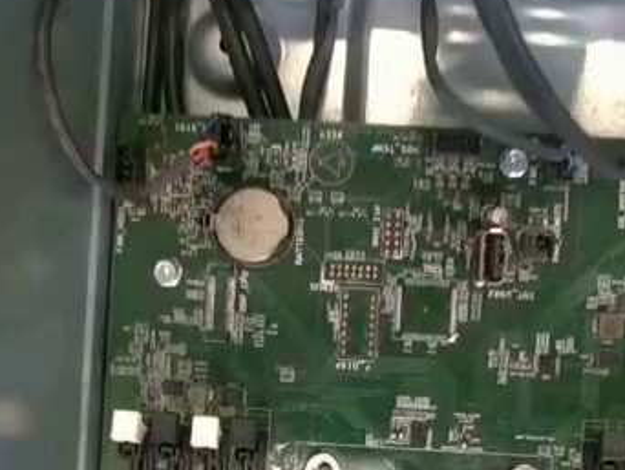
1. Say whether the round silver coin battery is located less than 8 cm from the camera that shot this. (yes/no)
no
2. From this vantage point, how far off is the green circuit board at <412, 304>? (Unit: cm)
19.9 cm
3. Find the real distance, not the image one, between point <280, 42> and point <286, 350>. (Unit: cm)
9.2 cm
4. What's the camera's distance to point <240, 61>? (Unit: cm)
21.7 cm
